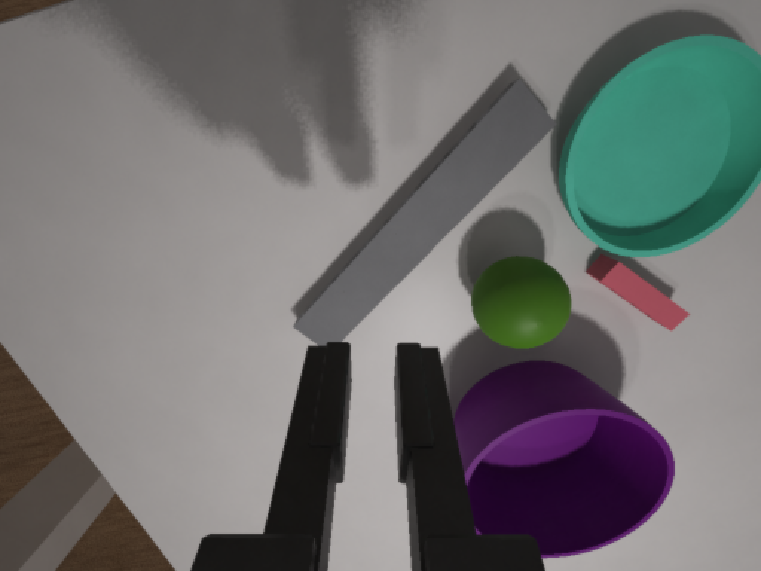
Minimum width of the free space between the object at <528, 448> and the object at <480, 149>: 10.3 centimetres
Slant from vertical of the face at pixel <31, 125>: 90°
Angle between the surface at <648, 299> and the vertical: 90°
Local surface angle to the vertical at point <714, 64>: 18°
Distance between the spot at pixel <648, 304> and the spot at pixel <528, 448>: 15.0 centimetres
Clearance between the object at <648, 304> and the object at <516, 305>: 2.9 centimetres
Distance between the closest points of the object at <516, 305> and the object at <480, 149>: 3.2 centimetres
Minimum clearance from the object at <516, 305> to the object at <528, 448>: 3.3 centimetres
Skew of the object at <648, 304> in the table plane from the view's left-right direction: 33°
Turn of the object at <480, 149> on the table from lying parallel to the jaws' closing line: 49°
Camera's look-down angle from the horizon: 68°
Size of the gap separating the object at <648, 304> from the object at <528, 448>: 5.8 centimetres
